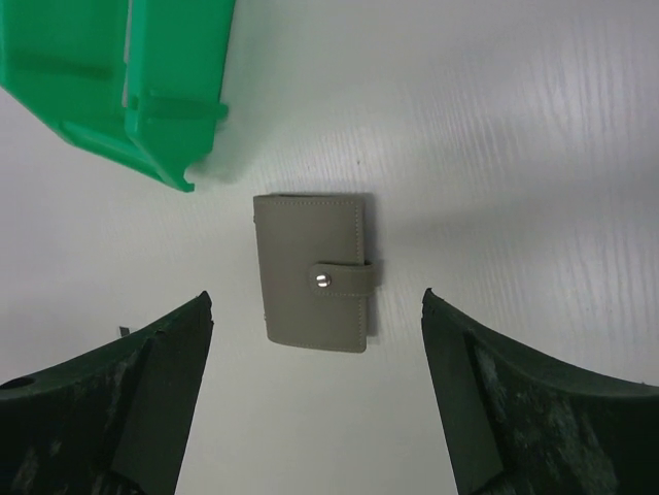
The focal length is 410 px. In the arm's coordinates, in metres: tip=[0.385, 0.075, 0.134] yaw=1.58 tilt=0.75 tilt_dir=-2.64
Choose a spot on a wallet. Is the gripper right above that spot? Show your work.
Wallet: at (316, 273)
Spot straight below the gripper: (399, 240)
Error right in the image ~ -0.049 m
Error up in the image ~ -0.022 m
Image right, in the arm's axes = (cos(yaw), sin(yaw)) = (cos(1.58), sin(1.58)) = (-0.009, 1.000)
Image up, in the arm's axes = (-sin(yaw), cos(yaw)) = (-1.000, -0.009)
Move = error right * image right + error up * image up = -0.049 * (-0.009, 1.000) + (-0.022) * (-1.000, -0.009) = (0.022, -0.049) m
Target = tip + move = (0.385, 0.075) + (0.022, -0.049) = (0.407, 0.026) m
Length of the move = sqrt(0.022**2 + (-0.049)**2) = 0.054 m
Lined up (within 0.02 m)? 0.054 >= 0.02, so no
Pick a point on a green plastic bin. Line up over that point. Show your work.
Green plastic bin: at (101, 67)
Spot straight below the gripper: (399, 240)
Error right in the image ~ -0.221 m
Error up in the image ~ 0.119 m
Image right, in the arm's axes = (cos(yaw), sin(yaw)) = (cos(1.58), sin(1.58)) = (-0.009, 1.000)
Image up, in the arm's axes = (-sin(yaw), cos(yaw)) = (-1.000, -0.009)
Move = error right * image right + error up * image up = -0.221 * (-0.009, 1.000) + 0.119 * (-1.000, -0.009) = (-0.117, -0.222) m
Target = tip + move = (0.385, 0.075) + (-0.117, -0.222) = (0.268, -0.147) m
Length of the move = sqrt((-0.117)**2 + (-0.222)**2) = 0.251 m
Lined up before the move (within 0.02 m)? 0.251 >= 0.02, so no
